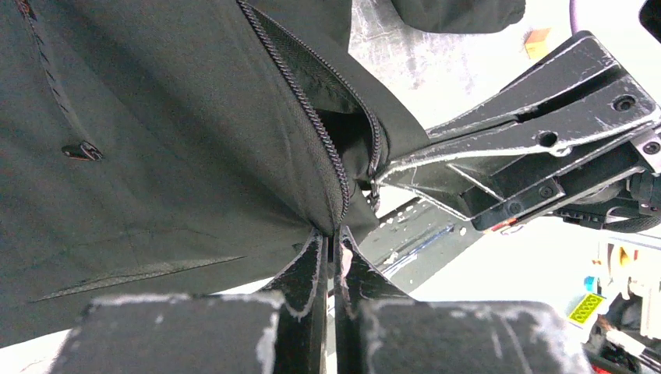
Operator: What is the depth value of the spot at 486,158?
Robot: about 17.6 cm
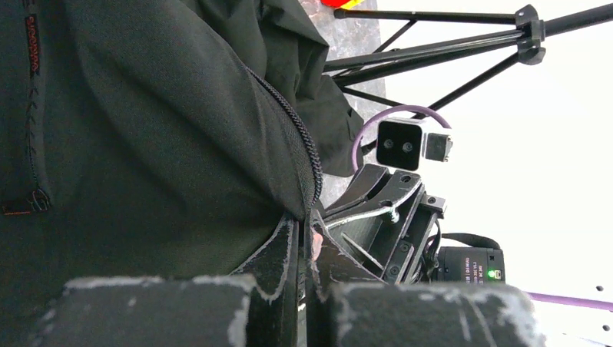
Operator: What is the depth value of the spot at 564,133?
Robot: about 64.2 cm
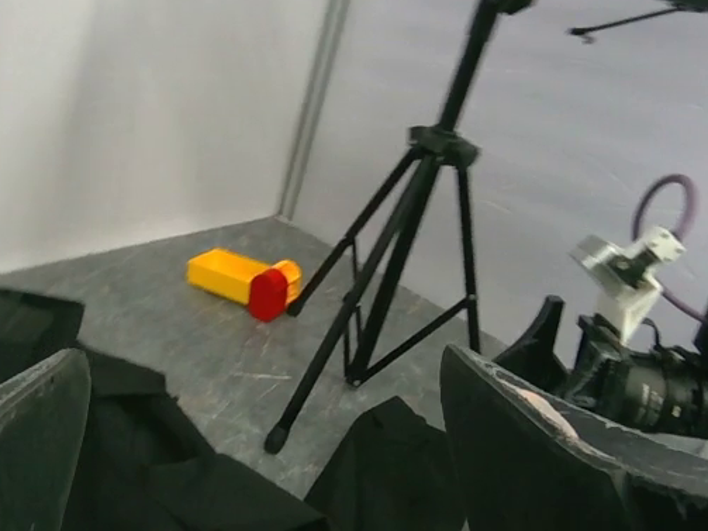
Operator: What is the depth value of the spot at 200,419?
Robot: about 57.3 cm
